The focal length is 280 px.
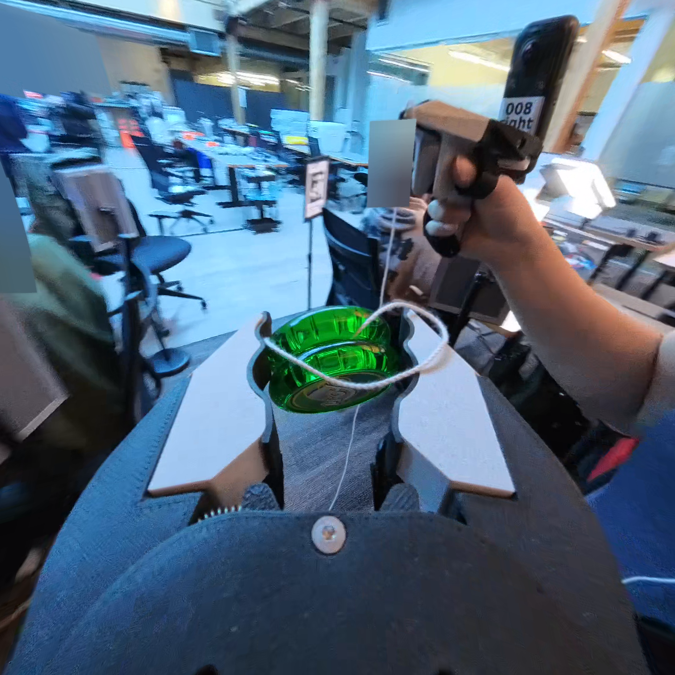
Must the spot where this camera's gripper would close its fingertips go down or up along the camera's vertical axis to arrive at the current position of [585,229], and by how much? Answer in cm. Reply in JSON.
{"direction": "up", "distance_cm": 52.7}

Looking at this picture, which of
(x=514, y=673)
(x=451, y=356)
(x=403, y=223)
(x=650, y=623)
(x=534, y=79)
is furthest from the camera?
(x=403, y=223)

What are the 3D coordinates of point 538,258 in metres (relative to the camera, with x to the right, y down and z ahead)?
(0.211, -0.082, 0.296)

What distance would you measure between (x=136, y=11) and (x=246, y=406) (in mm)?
8047

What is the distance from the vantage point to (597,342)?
31.3cm

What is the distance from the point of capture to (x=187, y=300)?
2364mm

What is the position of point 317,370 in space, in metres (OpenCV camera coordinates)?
(-0.008, 0.013, 0.114)

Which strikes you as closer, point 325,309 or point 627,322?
point 325,309

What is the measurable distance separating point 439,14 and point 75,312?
695.0 centimetres

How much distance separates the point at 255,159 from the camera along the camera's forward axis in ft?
12.059

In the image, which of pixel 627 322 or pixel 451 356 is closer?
pixel 451 356

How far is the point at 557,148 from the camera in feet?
10.084

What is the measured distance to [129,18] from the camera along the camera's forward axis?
16.088ft

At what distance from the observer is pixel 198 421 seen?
0.250 ft

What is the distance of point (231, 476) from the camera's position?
0.065 meters

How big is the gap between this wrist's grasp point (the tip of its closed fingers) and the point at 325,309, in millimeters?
33

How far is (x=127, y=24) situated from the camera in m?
4.931

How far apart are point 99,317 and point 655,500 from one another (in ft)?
3.871

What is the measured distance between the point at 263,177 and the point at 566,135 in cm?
333.1

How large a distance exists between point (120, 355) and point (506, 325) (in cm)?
136.3

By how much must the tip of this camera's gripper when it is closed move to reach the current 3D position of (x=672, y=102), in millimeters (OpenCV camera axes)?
(3669, -2558, 2947)

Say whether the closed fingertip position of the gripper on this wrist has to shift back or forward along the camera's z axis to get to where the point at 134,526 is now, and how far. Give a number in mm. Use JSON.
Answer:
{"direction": "back", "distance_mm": 98}

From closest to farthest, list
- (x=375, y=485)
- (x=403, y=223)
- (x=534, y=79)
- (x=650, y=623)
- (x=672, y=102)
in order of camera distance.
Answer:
(x=534, y=79) → (x=650, y=623) → (x=403, y=223) → (x=375, y=485) → (x=672, y=102)

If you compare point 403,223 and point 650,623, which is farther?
point 403,223

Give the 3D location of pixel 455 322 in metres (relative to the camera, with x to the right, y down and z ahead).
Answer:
(0.391, -0.049, 0.935)

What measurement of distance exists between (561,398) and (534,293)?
114.4 cm

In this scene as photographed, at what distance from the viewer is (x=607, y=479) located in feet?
2.236
